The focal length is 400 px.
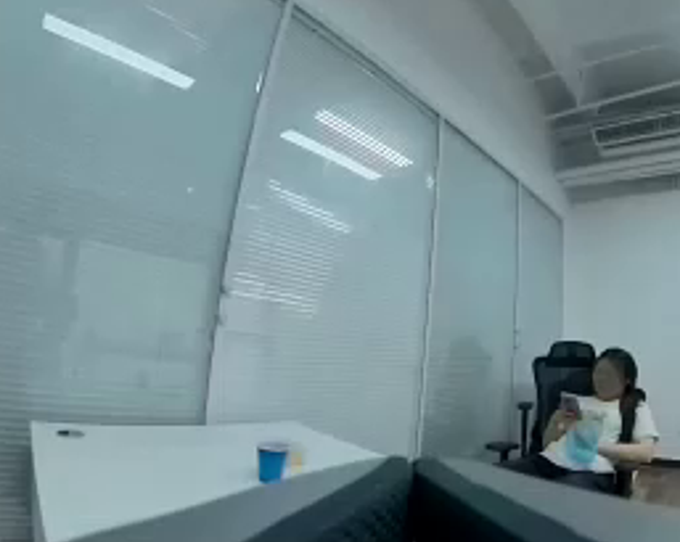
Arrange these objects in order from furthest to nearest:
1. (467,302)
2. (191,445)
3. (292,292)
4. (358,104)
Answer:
(467,302) > (358,104) > (292,292) > (191,445)

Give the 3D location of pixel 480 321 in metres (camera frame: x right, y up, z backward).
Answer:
(0.807, -0.299, -2.217)

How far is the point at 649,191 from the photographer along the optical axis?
9.935 ft

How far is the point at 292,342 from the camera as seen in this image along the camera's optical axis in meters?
1.375

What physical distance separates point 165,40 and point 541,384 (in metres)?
2.512

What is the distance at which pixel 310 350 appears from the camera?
1.421m

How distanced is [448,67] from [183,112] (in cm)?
164.8

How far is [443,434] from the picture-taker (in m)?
1.928

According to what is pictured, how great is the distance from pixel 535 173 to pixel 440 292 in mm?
1748

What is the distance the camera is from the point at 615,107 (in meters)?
2.900

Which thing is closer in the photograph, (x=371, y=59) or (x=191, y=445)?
(x=191, y=445)

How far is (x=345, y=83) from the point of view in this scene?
1.580m

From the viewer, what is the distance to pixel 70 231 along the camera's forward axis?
3.071 ft

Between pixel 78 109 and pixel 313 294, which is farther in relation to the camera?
pixel 313 294

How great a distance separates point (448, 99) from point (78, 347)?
209.3cm

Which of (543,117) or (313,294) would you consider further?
(543,117)

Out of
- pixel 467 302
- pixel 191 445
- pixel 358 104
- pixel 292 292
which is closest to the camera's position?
pixel 191 445

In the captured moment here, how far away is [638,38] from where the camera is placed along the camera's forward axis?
7.165 feet

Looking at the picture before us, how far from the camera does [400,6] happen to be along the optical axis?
1.859 m

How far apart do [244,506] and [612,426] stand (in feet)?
5.919

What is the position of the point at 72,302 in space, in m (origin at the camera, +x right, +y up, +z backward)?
(-0.674, -0.083, -0.938)

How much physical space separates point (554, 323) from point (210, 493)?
3.171 m

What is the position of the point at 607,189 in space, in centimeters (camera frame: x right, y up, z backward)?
(258.7, 80.1, -331.8)
